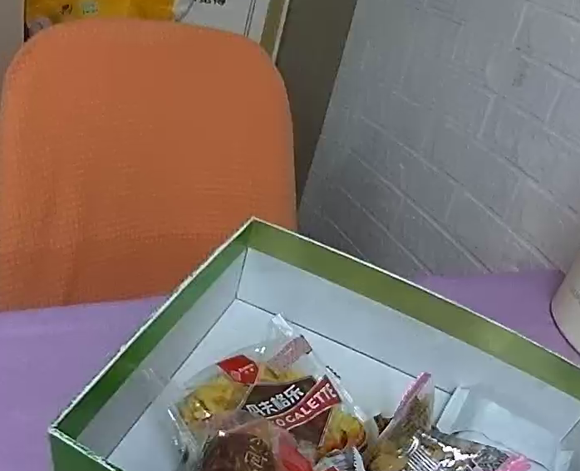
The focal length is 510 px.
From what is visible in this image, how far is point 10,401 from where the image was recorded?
0.794ft

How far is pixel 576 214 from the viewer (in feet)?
1.886

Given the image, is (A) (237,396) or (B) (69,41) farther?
(B) (69,41)

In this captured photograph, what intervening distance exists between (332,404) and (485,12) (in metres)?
0.652

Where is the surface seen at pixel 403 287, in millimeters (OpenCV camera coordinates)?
(73, 32, 324)

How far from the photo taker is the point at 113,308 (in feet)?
1.084

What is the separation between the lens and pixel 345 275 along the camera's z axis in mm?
335

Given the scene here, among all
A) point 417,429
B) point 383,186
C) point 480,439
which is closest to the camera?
point 417,429

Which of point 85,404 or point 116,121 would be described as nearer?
point 85,404

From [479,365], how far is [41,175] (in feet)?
1.485

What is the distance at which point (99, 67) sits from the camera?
51.1cm

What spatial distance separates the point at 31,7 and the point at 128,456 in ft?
2.398

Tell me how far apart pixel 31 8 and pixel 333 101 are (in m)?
0.598

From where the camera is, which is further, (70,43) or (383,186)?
(383,186)

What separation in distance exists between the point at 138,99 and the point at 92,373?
355 millimetres

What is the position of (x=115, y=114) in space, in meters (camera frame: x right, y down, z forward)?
(-0.184, -0.139, 0.529)

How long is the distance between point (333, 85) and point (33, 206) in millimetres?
692

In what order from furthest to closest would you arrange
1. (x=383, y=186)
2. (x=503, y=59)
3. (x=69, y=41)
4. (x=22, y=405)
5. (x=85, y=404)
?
(x=383, y=186) → (x=503, y=59) → (x=69, y=41) → (x=22, y=405) → (x=85, y=404)

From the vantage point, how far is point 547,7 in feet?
1.902

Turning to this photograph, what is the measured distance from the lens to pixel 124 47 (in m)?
0.523

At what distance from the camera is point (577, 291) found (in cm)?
45.6

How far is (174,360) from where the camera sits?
11.20 inches

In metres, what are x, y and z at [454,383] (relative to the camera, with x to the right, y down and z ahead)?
(0.118, 0.098, 0.337)
